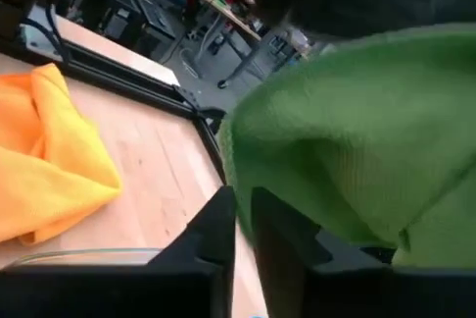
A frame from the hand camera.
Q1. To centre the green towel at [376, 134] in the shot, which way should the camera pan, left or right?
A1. right

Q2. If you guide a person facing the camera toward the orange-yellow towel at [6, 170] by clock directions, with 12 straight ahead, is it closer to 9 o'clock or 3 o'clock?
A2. 3 o'clock

